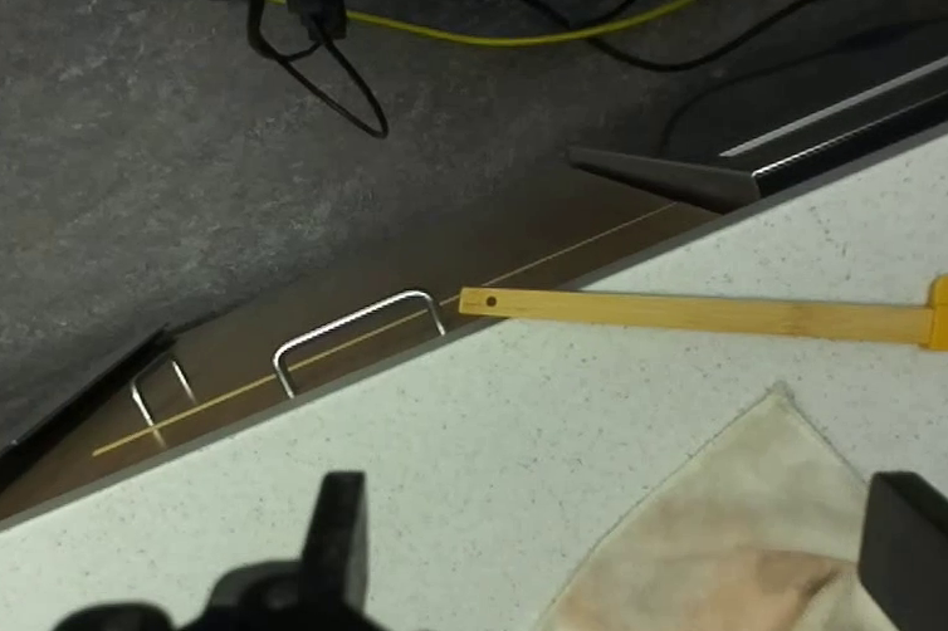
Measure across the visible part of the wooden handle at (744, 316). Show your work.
Real size ≈ 22.2 cm
Endpoints: (459, 303), (930, 326)
Apparent size = √((930 − 459)² + (326 − 303)²) = 472 px
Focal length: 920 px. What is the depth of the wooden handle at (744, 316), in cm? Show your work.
Depth = focal length × real size ÷ apparent size = 920 × 22.2 ÷ 472 = 43.3 cm
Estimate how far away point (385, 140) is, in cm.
122.1
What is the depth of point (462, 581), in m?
0.484
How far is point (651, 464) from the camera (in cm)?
46.3
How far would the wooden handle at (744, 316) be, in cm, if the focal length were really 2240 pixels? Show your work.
Depth = focal length × real size ÷ apparent size = 2240 × 22.2 ÷ 472 = 105.4 cm
